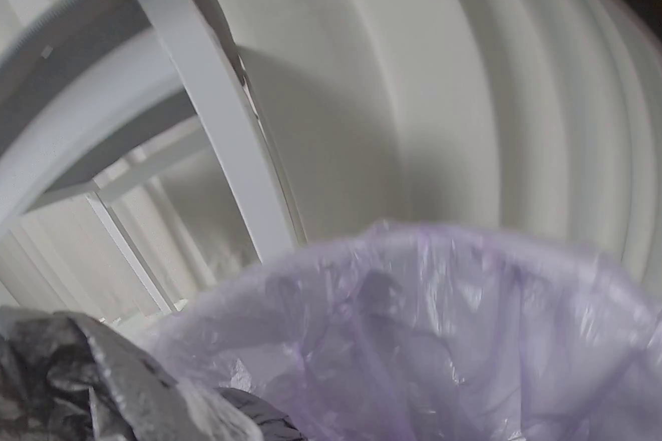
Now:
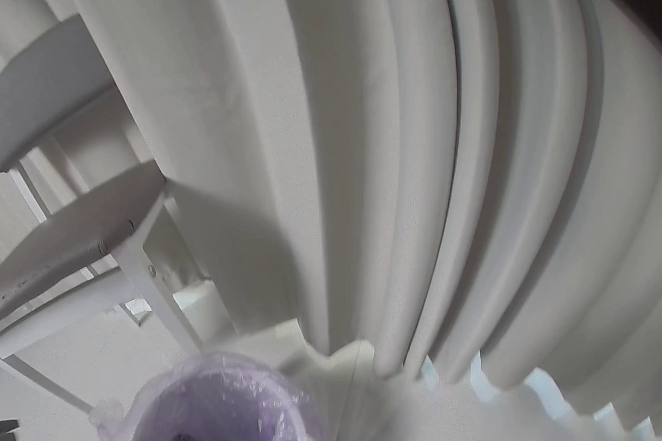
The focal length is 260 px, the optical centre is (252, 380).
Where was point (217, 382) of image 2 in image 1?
[361, 286]
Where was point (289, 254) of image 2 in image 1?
[423, 163]
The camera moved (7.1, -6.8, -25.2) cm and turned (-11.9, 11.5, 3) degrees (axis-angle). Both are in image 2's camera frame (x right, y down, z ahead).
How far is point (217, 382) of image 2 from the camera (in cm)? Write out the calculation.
In image 1: (361, 286)
Lens distortion: too large to triangulate
Depth by eye ~ 35.4 cm
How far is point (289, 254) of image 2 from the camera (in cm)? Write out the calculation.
In image 1: (423, 163)
Lens distortion: too large to triangulate
Depth by eye ~ 43.3 cm
